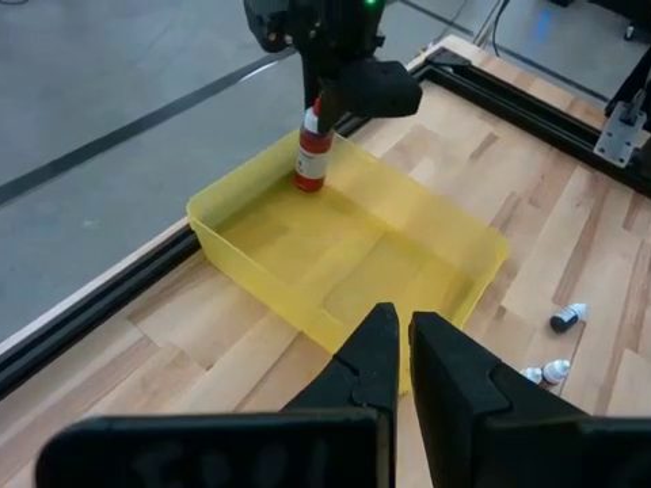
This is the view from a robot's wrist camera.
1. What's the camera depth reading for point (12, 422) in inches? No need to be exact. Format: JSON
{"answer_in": 13}
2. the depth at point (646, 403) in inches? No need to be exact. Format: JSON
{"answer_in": 15}
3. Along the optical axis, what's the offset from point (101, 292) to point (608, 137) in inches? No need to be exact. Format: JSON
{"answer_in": 9}
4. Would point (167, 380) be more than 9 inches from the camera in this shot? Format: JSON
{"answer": true}
